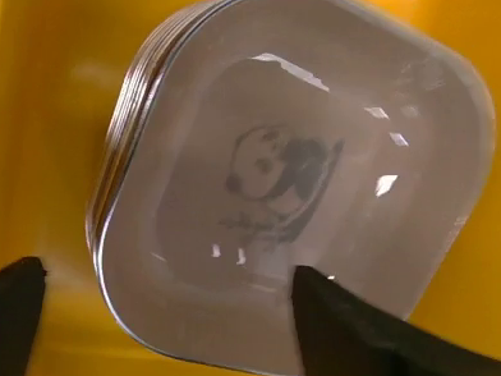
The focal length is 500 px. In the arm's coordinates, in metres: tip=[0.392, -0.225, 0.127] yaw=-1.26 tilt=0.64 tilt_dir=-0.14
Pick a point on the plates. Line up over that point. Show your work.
Plates: at (289, 174)
Going straight down, the gripper lands at: (126, 214)
Error right in the picture ≈ 0.075 m
Error up in the picture ≈ 0.011 m
Picture right, in the arm's axes = (cos(yaw), sin(yaw)) = (cos(-1.26), sin(-1.26)) = (0.306, -0.952)
Picture up, in the arm's axes = (-sin(yaw), cos(yaw)) = (0.952, 0.306)
Move = error right × picture right + error up × picture up = 0.075 × (0.306, -0.952) + 0.011 × (0.952, 0.306) = (0.033, -0.068) m
New position = tip + move = (0.392, -0.225) + (0.033, -0.068) = (0.425, -0.293) m
Length of the move = √(0.033² + (-0.068)²) = 0.076 m
Lined up to begin with (within 0.02 m)? 0.076 ≥ 0.02, so no
